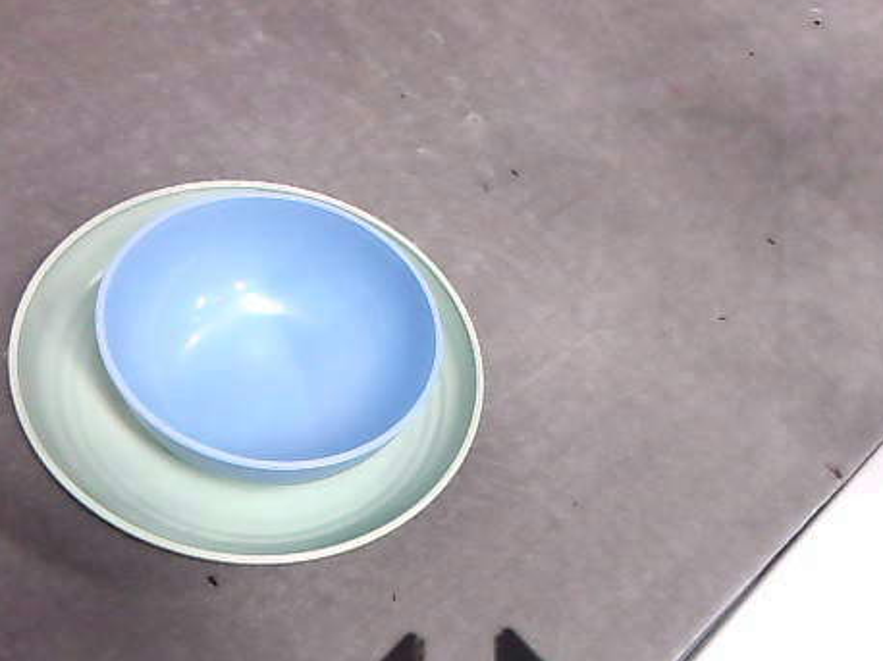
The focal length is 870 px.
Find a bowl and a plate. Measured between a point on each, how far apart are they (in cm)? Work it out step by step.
Bowl: at (268, 328), depth ≈ 41.3 cm
Plate: at (428, 436), depth ≈ 39.8 cm
Offset across the image ≈ 9.2 cm
Depth offset = 41.3 - 39.8 = 1.5 cm
Distance = sqrt(offset across the image^2 + depth offset^2) = sqrt(9.2^2 + 1.5^2) = 9.3 cm
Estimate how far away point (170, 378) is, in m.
0.384
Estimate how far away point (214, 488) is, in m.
0.369
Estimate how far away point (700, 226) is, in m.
0.536
